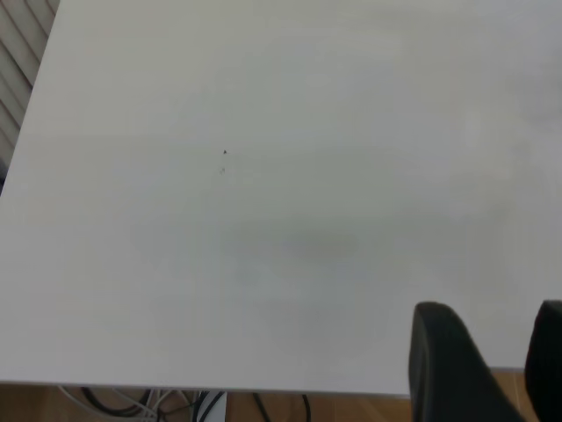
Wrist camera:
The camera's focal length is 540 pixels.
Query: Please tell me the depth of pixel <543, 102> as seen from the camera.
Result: Maybe 58.8 cm.
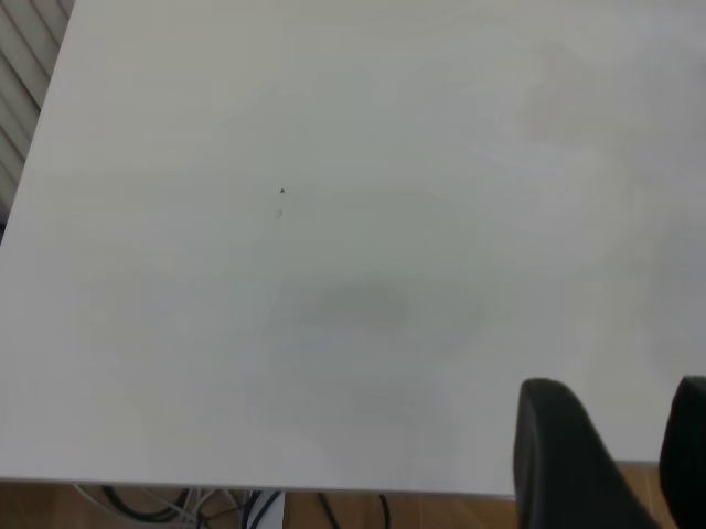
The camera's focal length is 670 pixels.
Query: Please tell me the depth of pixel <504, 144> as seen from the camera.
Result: Maybe 58.3 cm.
